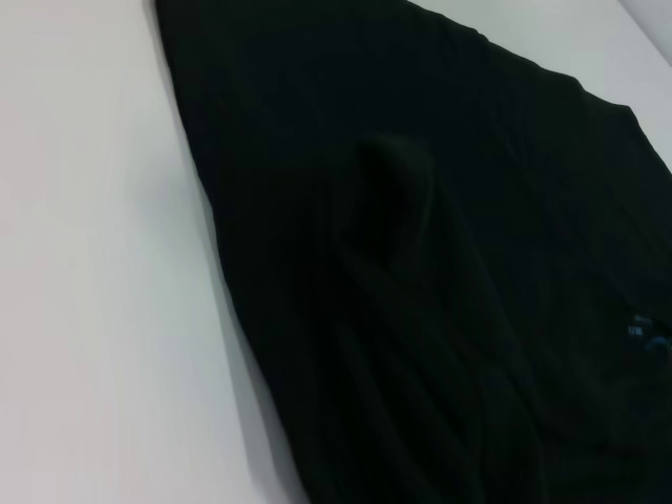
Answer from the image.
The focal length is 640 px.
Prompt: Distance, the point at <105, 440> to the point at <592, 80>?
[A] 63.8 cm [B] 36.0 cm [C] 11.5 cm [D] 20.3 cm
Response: [A]

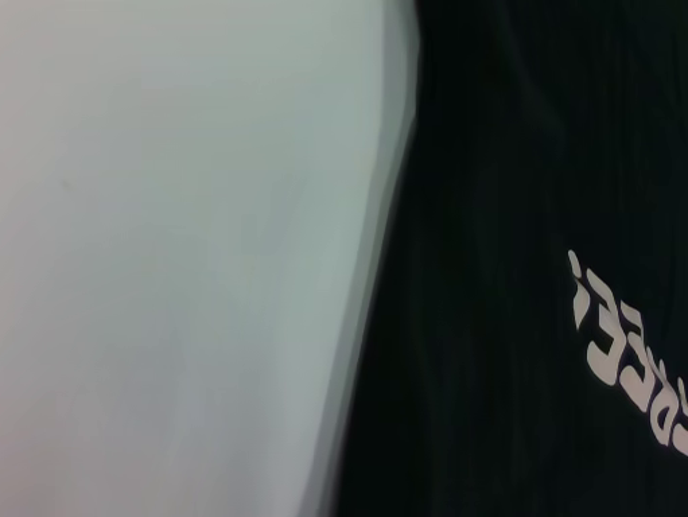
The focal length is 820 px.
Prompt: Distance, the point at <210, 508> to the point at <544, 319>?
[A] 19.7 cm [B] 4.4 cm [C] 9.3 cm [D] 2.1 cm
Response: [A]

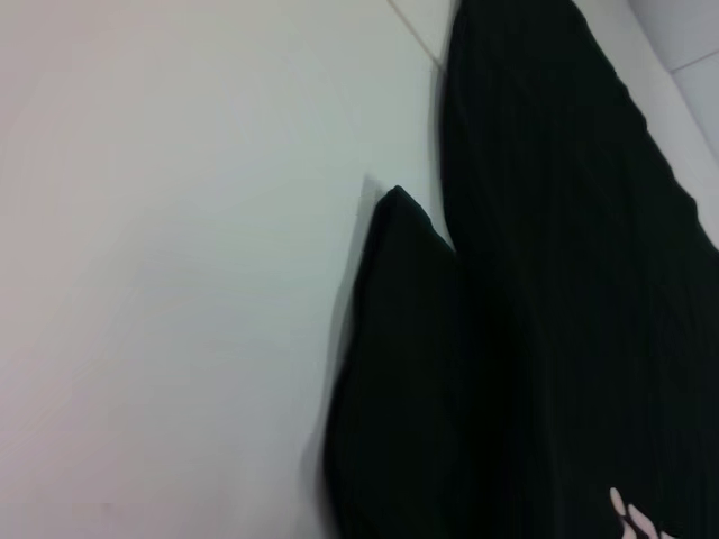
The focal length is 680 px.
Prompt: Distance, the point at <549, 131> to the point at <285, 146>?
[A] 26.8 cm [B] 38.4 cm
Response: [A]

